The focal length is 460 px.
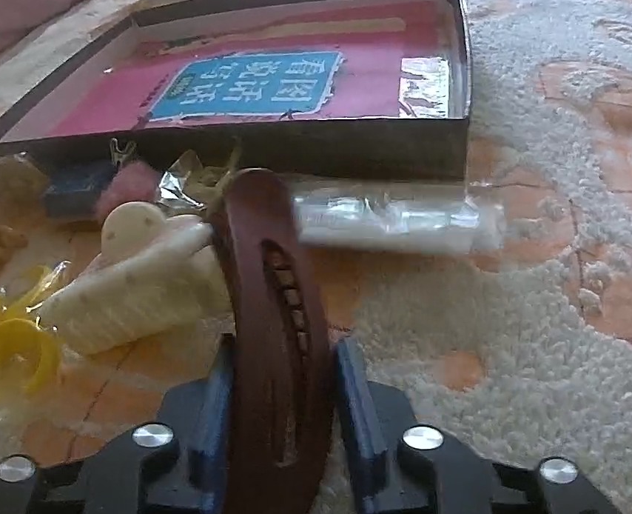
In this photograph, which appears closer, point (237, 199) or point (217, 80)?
point (237, 199)

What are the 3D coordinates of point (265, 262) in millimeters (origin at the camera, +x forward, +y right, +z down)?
(119, -13, 1)

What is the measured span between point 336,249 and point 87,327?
9.2 centimetres

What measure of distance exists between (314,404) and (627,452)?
0.09m

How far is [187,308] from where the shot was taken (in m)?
0.13

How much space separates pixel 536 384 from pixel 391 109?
0.554 feet

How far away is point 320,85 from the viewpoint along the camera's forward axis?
265mm

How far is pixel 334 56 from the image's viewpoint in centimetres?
29.1

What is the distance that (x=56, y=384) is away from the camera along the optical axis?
14.0cm

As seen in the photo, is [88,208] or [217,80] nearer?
[88,208]

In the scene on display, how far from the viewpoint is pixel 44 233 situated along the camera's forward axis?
8.29 inches

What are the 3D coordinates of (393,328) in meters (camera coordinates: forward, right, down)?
(0.139, 0.024, 0.022)

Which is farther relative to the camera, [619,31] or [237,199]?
[619,31]

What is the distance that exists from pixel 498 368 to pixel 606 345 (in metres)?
0.04

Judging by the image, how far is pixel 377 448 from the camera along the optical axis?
77 mm

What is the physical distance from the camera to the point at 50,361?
0.458ft

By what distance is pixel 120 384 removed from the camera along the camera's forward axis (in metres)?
0.14

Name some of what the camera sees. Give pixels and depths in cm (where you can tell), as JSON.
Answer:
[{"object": "box", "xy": [328, 155], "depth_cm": 18.1}, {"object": "yellow ring", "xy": [18, 355]}, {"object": "brown oval hair clip", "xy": [269, 255], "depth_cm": 12.1}, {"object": "clear packet", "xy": [395, 218]}]
